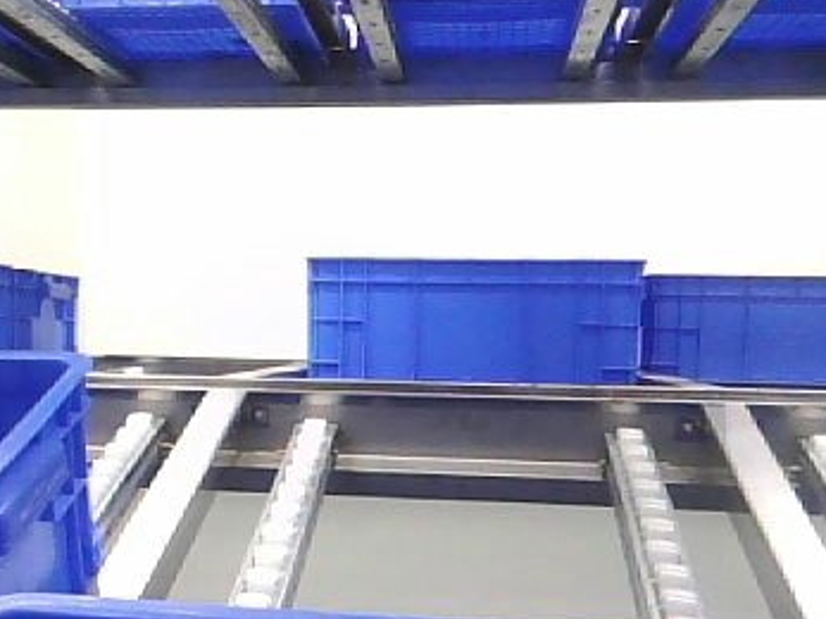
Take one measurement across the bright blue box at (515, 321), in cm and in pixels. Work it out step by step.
Real size ≈ 41.7 cm
Endpoints: (310, 321), (639, 321)
Apparent size = 639 - 310 = 329 px
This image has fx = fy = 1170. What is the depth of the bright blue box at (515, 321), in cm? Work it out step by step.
Distance from the camera = focal length × real size / apparent size = 1170 × 41.7 / 329 = 148.3 cm
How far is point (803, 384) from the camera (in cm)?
176.7
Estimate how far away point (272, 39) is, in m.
1.788
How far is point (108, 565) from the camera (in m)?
0.852
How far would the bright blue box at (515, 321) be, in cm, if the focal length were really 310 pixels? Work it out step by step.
Distance from the camera = focal length × real size / apparent size = 310 × 41.7 / 329 = 39.3 cm
